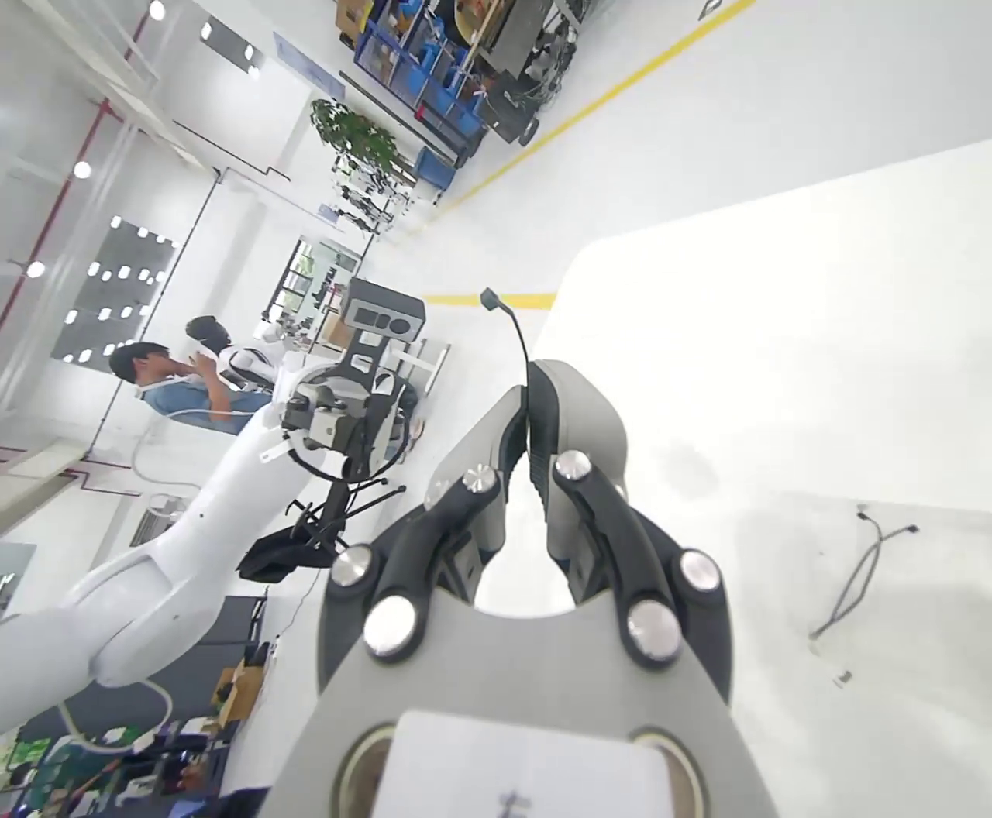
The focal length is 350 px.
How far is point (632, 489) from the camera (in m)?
0.359
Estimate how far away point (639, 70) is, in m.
2.078
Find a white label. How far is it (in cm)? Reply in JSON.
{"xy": [449, 765], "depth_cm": 4.5}
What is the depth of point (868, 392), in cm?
24.5
